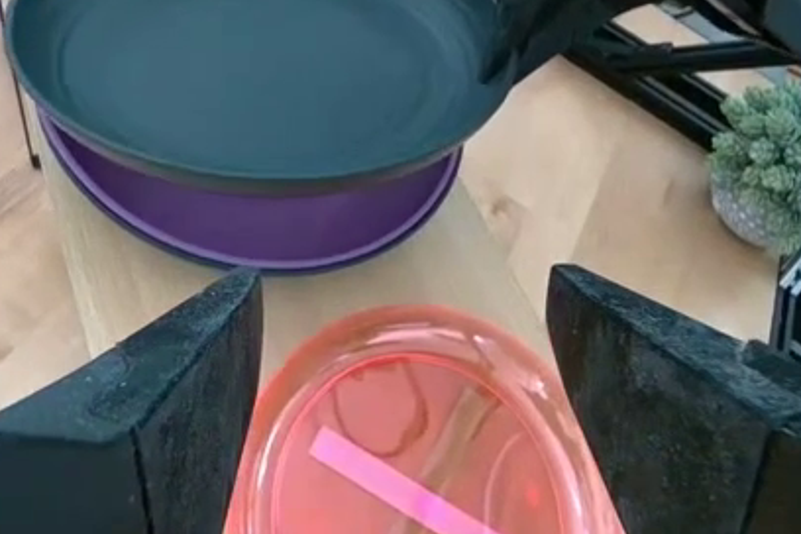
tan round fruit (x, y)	No tan round fruit in view.
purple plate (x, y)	(250, 216)
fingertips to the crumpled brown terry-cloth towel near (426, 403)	No crumpled brown terry-cloth towel in this image.
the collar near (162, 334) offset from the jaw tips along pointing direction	Not in the image.
